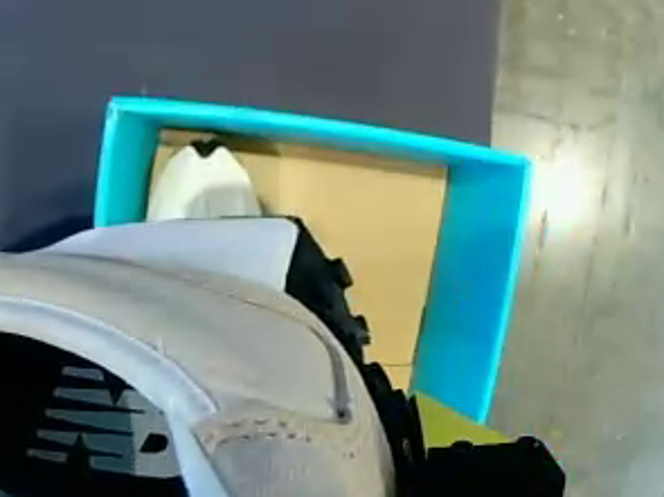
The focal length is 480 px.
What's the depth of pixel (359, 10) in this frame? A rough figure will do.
0.4 meters
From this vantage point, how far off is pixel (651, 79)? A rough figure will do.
1.4 meters
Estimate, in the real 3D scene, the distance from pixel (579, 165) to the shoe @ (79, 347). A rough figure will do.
1.6 meters
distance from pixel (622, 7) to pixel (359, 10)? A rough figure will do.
1.5 meters
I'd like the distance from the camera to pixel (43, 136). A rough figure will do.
0.4 meters
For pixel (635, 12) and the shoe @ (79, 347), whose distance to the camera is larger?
pixel (635, 12)
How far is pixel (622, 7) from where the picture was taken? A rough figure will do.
1.3 meters
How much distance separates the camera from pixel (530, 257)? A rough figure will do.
1.4 meters
